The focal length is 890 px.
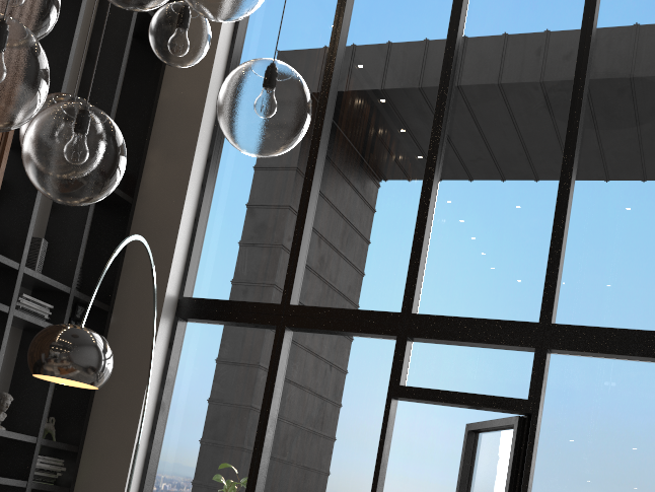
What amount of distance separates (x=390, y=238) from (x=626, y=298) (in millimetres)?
1531

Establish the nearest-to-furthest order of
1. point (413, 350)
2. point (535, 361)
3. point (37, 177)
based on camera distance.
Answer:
1. point (37, 177)
2. point (535, 361)
3. point (413, 350)

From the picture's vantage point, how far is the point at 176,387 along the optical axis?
20.4 feet

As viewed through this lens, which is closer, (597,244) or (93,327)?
(597,244)

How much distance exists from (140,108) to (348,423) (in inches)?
114

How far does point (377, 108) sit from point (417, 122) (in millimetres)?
325

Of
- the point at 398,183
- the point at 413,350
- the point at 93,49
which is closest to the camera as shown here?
the point at 413,350

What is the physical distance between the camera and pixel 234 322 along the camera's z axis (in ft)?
20.0

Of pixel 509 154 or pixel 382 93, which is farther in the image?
pixel 382 93

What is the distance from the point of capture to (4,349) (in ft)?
17.5

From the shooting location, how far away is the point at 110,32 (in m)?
6.52

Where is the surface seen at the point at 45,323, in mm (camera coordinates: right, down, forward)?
(-1836, 495, 5666)

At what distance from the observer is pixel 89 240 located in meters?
6.55

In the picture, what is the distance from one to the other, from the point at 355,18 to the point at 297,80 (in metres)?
4.65

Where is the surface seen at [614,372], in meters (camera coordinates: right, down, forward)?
(1.65, 0.73, 5.15)

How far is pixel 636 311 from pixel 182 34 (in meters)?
3.70

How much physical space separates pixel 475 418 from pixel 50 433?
59.3ft

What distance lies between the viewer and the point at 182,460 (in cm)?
600

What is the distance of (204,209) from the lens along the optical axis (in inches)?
258

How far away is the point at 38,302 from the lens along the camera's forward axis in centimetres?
571

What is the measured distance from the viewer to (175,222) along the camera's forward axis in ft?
20.9

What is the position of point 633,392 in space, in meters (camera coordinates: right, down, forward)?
(1.73, 0.83, 5.08)

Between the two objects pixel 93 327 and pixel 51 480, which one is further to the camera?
pixel 93 327
